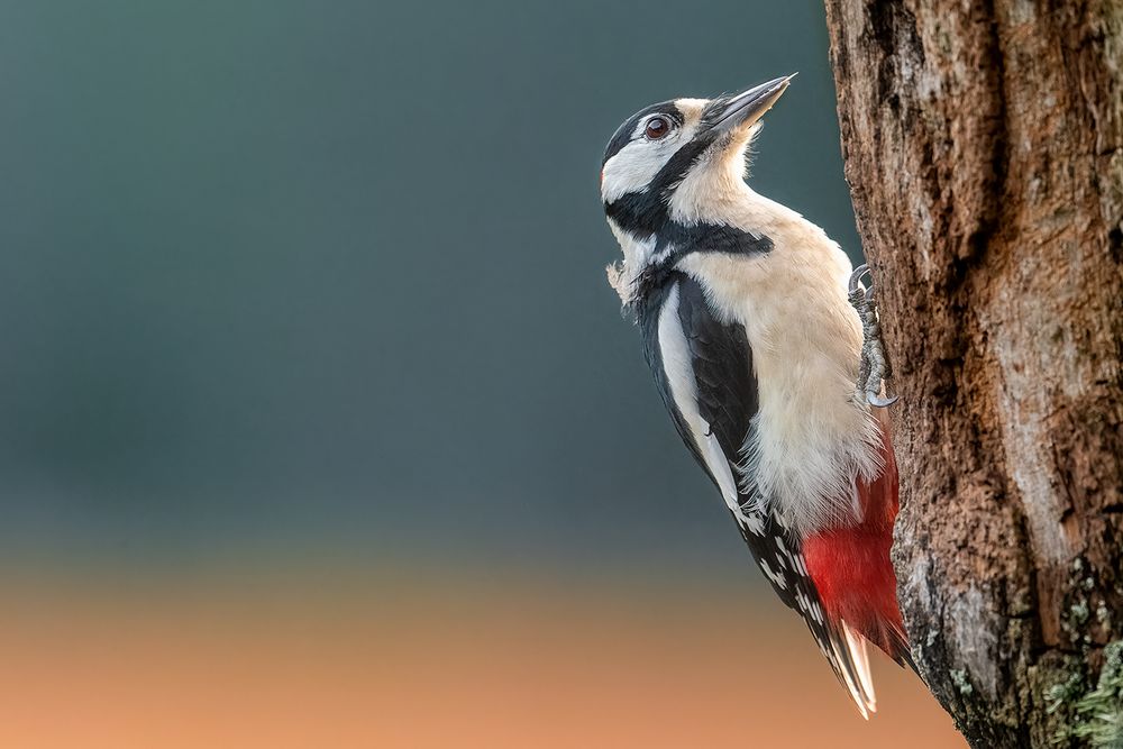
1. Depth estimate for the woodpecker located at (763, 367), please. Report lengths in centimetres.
50.7cm
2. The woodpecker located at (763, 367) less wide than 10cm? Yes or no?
yes
